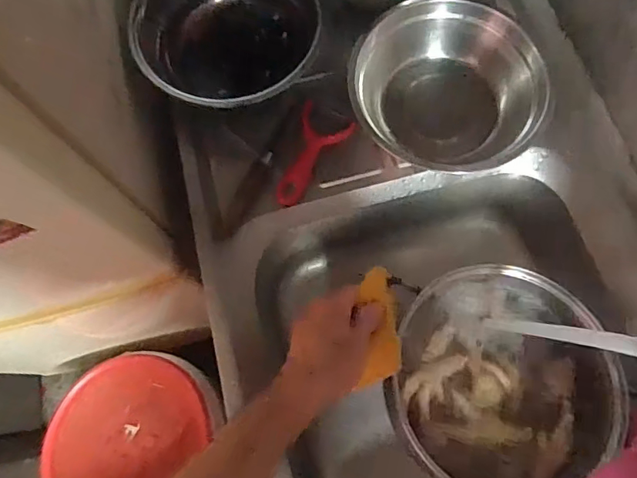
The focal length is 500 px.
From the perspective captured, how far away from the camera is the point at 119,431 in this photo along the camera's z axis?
1.067 meters

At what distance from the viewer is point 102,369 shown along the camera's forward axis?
1052mm

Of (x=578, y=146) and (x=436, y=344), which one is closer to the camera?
(x=436, y=344)

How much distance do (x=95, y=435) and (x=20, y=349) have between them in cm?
23.7

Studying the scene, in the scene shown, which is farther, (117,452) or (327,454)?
(117,452)

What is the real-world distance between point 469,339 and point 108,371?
793 mm

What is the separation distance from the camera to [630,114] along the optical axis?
0.591 m

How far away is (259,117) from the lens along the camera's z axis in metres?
0.627

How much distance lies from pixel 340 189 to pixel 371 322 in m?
0.210

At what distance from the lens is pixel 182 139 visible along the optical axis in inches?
25.02

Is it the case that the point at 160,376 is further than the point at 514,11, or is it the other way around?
the point at 160,376

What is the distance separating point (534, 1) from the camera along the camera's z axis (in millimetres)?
681

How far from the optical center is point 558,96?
2.183ft

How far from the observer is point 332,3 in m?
0.665

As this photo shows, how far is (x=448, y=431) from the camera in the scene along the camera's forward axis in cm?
52.7

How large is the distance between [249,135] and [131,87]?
0.513 ft

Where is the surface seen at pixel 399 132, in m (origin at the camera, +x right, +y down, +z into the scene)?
(0.105, -0.139, 0.641)

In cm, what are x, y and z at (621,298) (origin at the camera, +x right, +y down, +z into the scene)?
(34.8, 6.7, 58.3)

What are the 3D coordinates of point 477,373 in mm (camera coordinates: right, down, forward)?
(170, 143, 551)

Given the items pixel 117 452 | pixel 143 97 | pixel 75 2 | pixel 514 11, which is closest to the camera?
pixel 75 2

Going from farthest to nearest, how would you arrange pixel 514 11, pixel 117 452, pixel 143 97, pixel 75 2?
pixel 117 452 > pixel 514 11 > pixel 143 97 > pixel 75 2

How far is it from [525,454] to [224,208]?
1.387 ft

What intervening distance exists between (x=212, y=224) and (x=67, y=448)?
680 mm
